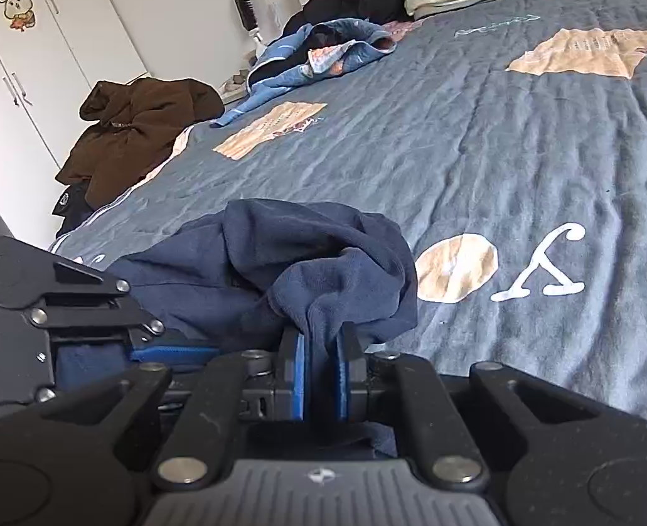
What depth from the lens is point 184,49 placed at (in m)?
2.18

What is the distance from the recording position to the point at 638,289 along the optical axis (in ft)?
0.67

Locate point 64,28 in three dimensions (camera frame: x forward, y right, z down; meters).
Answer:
(1.912, -1.342, -1.178)

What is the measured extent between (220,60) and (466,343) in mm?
2236

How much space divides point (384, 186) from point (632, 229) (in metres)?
0.23

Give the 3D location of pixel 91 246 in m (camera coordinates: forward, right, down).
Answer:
(0.669, -0.363, -0.021)

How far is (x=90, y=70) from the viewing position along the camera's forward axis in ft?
6.78

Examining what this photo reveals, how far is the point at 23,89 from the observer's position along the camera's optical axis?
1766 mm

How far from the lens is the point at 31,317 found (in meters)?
0.17

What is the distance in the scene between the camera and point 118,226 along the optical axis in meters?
0.69

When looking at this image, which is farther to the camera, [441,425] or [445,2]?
[445,2]

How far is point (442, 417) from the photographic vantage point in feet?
0.24

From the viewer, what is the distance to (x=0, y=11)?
1.60m

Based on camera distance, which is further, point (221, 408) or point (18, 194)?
point (18, 194)

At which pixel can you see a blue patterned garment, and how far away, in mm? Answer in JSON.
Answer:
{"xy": [325, 51], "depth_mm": 911}

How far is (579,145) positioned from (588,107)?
77mm

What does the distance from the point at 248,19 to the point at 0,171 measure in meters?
1.32

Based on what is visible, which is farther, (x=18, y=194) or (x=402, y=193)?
(x=18, y=194)

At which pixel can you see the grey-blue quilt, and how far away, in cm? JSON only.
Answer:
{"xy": [576, 151], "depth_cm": 32.5}
